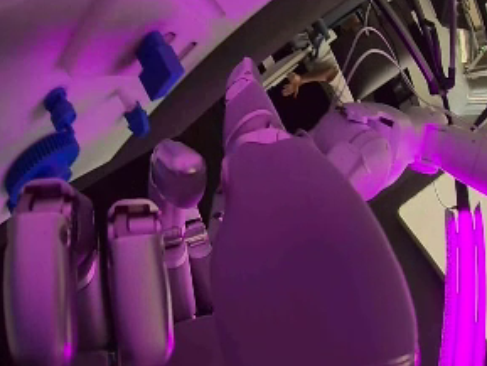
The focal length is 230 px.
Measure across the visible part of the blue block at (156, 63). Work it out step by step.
Real span ≈ 2.2 cm
Edge pixels: (142, 72), (175, 53)
Apparent span = √((175 − 142)² + (72 − 53)²) = 38 px
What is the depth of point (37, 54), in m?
0.070
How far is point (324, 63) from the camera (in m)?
1.496
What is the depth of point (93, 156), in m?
0.249
